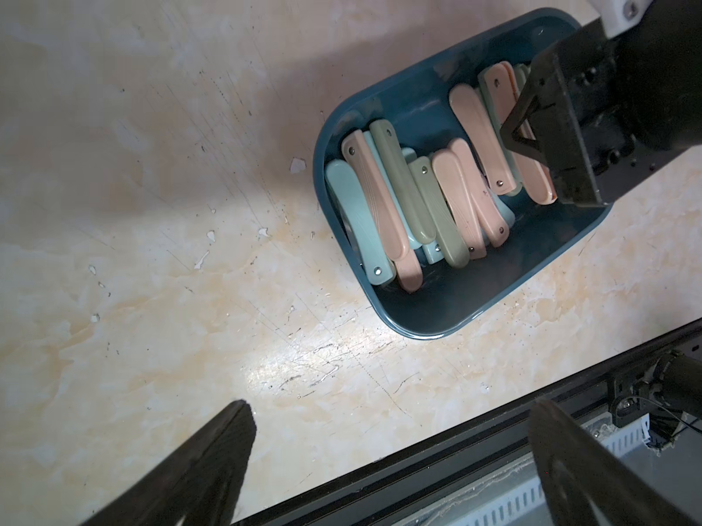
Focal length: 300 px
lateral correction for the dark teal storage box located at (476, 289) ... Right.
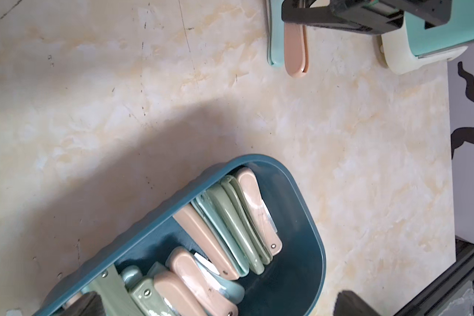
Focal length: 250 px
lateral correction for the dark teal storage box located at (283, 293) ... Right.
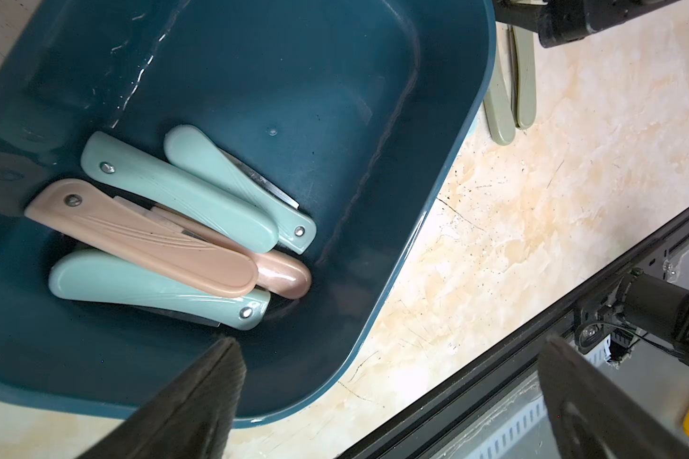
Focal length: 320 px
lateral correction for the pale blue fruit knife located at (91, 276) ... Left.
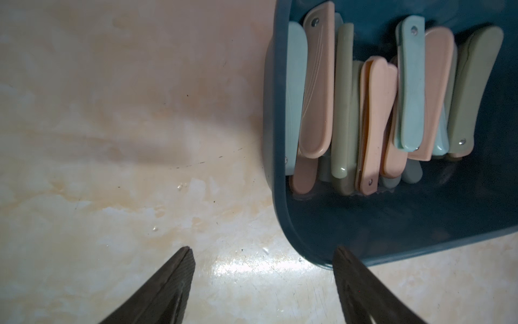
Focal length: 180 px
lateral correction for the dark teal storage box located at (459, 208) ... Right.
